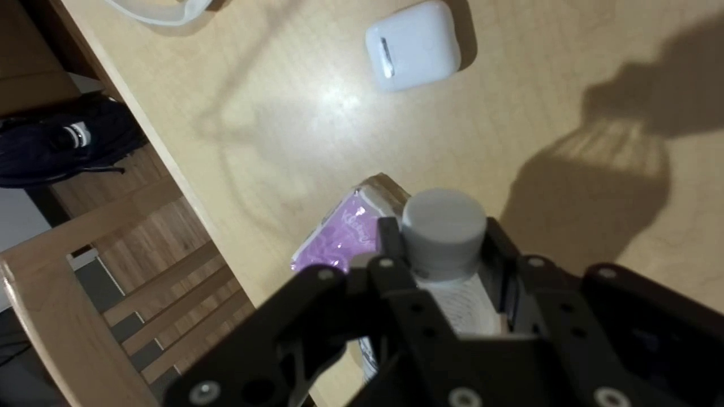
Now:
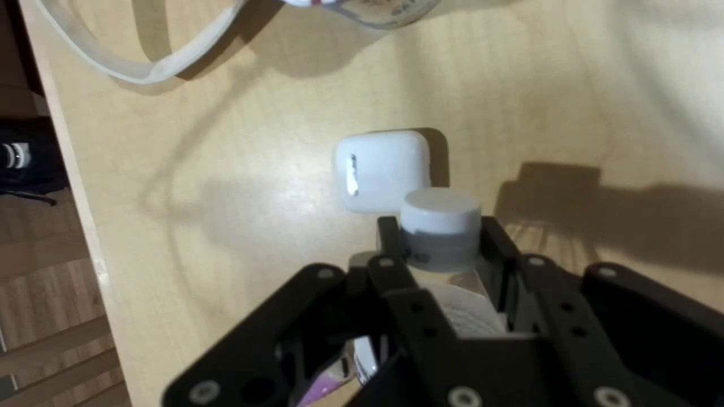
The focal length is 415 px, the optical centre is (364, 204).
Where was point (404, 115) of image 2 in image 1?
out of view
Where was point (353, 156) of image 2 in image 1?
[382, 39]
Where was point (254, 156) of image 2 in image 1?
[294, 66]
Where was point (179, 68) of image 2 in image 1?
[207, 1]
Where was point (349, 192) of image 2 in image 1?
[386, 75]
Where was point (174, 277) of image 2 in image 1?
[255, 192]
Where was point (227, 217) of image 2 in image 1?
[285, 129]
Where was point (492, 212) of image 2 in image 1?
[521, 59]
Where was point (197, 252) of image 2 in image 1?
[268, 165]
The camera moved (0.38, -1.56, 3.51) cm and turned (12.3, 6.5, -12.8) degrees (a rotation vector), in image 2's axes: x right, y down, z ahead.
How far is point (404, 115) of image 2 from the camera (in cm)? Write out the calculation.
In image 1: out of view, so can't triangulate
Depth ≈ 23.0 cm
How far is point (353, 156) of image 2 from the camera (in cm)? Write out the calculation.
In image 1: (382, 39)
Lens distortion: small
Without the rotation = (382, 39) rotated by (-12.3, -6.5, 12.8) degrees = (360, 138)
Disparity in y = 138 − 156 = -18 px
Pixels from centre = 138 − 204 = -66 px
Depth = (focal length × move down − pixels from centre × move ahead) ÷ disparity = (415 × (-1.56) − (-66) × 3.51) ÷ (-18) = (-647.4 − (-231.66)) ÷ (-18) = -415.74 ÷ (-18) = 23.1 cm
